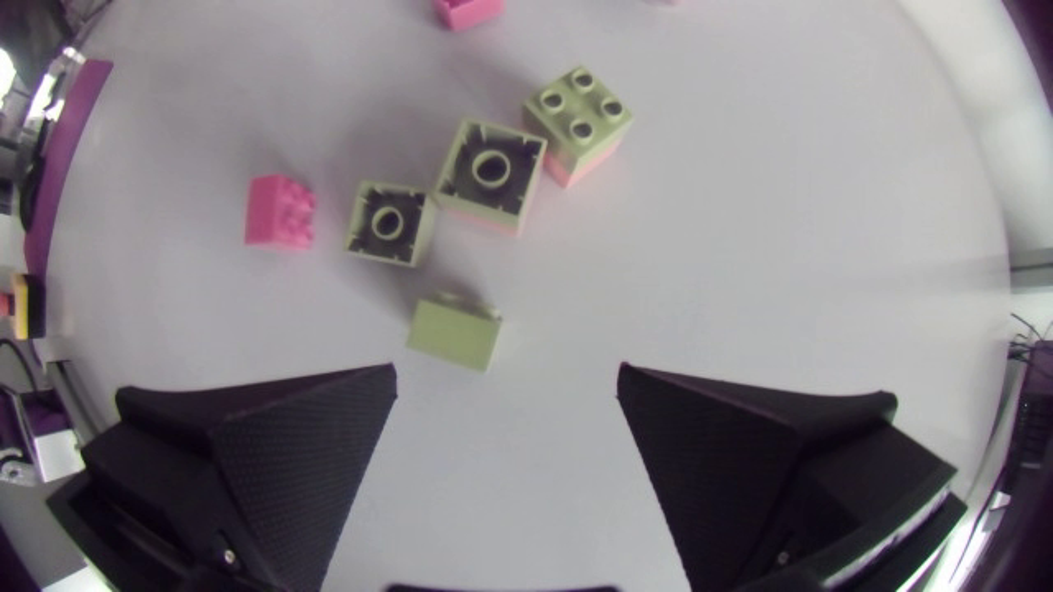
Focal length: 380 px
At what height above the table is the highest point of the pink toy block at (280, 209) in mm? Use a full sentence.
Measured up from the table, the highest point of the pink toy block at (280, 209) is at 31mm.
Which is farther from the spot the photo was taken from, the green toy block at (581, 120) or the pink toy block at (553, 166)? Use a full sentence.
Seen from the camera, of the green toy block at (581, 120) and the pink toy block at (553, 166) the further one is the pink toy block.
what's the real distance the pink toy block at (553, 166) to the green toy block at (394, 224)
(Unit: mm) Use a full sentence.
The direct distance between the pink toy block at (553, 166) and the green toy block at (394, 224) works out to 72mm.
